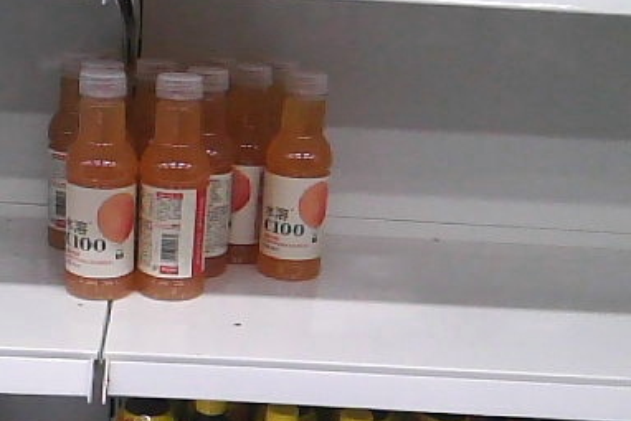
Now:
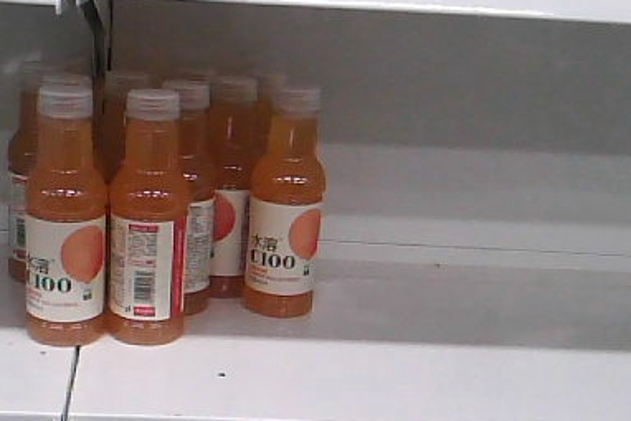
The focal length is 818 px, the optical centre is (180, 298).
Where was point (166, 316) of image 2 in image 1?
[188, 274]
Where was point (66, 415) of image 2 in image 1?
[102, 353]
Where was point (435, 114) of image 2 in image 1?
[435, 101]
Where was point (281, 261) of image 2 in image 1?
[292, 229]
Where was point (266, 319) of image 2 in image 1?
[278, 282]
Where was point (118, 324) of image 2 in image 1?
[145, 282]
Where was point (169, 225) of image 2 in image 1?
[192, 193]
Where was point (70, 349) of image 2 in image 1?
[103, 302]
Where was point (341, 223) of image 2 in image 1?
[346, 200]
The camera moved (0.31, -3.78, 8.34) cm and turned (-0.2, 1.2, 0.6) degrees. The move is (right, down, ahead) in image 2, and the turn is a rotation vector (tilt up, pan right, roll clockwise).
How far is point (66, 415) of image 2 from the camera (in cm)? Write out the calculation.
Match in image 1: (102, 353)
Lens distortion: small
Without the rotation = (102, 353) rotated by (0.2, -1.2, -0.6) degrees = (85, 351)
Disparity in y = 351 - 415 = -64 px
Pixels from centre = 351 - 298 = 53 px
Depth = (focal length × move down - pixels from centre × move ahead) / disparity = (818 × (-3.78) - 53 × 8.34) / (-64) = (-3092.04 - 442.02) / (-64) = -3534.06 / (-64) = 55.2 cm
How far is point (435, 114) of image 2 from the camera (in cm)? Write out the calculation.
Match in image 1: (435, 101)
Lens distortion: small
Without the rotation = (435, 101) rotated by (0.2, -1.2, -0.6) degrees = (414, 97)
Disparity in x = 414 - 435 = -21 px
Pixels from centre = 414 - 180 = 234 px
Depth = (focal length × move right - pixels from centre × move ahead) / disparity = (818 × 0.31 - 234 × 8.34) / (-21) = (253.58 - 1951.56) / (-21) = -1697.98 / (-21) = 80.9 cm
